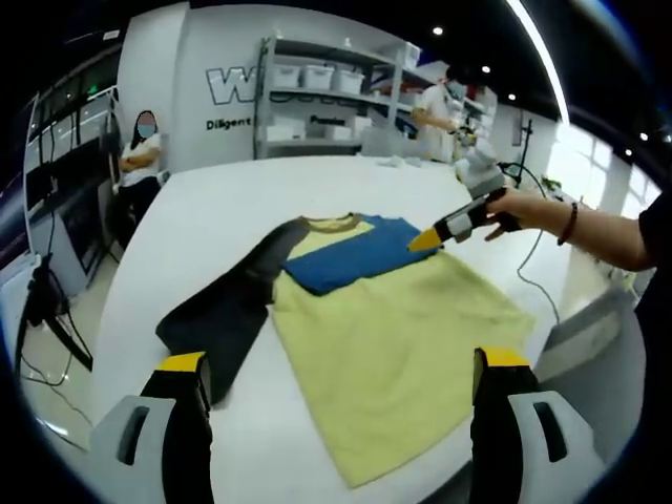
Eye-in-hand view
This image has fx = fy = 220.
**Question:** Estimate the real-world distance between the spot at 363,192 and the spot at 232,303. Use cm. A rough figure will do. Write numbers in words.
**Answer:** Fifty-three centimetres.

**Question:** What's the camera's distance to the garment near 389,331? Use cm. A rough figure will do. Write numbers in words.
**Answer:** Twenty-five centimetres.

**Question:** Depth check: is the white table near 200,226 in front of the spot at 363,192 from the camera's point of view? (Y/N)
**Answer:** Y.

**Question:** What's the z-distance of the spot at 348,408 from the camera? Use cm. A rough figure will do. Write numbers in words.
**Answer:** Seventeen centimetres.

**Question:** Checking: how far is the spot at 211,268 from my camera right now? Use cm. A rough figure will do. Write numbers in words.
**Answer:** Thirty-one centimetres.

